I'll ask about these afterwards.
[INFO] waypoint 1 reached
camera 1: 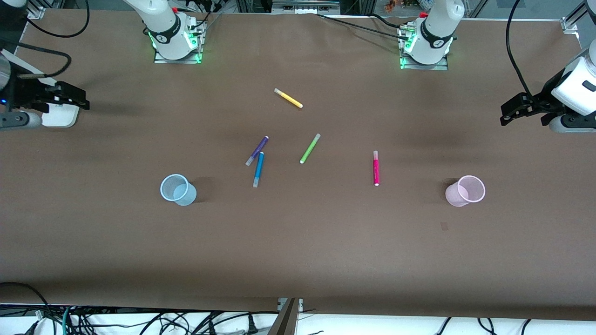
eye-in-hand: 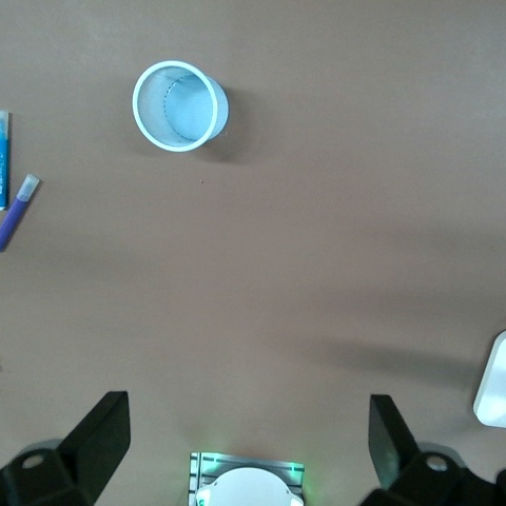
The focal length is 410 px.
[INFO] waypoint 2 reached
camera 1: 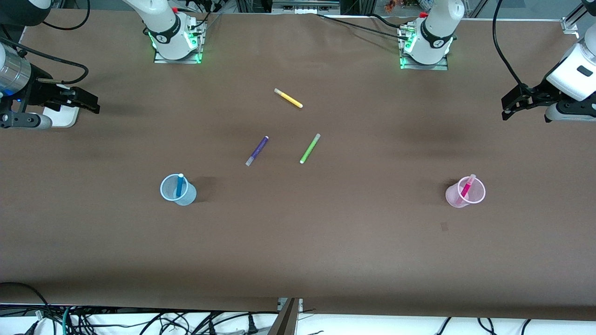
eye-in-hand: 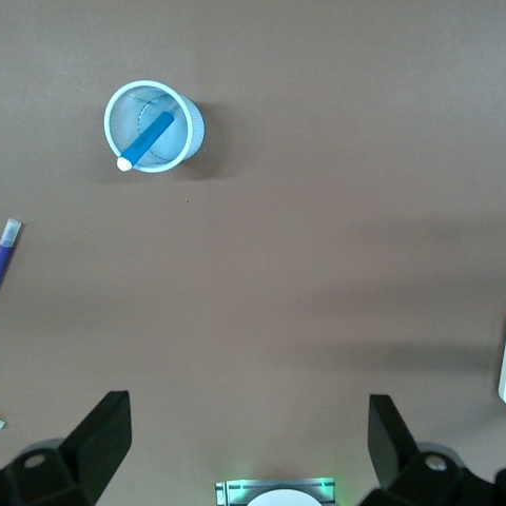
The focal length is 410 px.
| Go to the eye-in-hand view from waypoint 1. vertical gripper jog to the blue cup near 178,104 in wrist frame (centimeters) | 20.7 up |
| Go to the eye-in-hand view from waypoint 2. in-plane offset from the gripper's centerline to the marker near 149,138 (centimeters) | 12.7 left / 15.1 up |
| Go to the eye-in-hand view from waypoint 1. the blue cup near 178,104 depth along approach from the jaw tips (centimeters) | 37.6 |
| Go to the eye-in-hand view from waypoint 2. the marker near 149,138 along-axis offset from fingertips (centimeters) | 29.1 |
